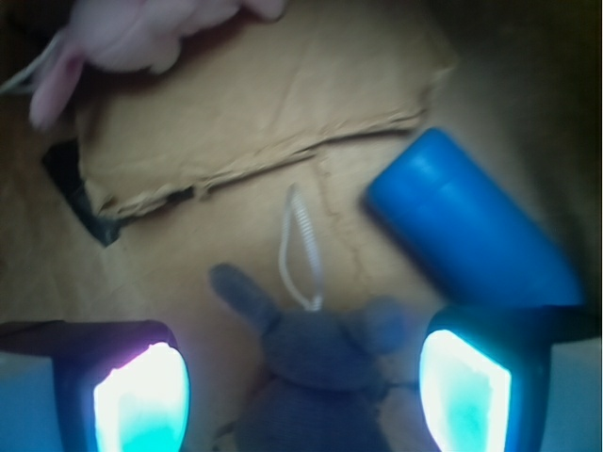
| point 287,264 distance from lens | 13.1 centimeters. |
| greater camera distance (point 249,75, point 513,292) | Point 249,75. |
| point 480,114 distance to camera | 11.9 centimeters. |
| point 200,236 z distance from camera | 13.2 centimeters. |
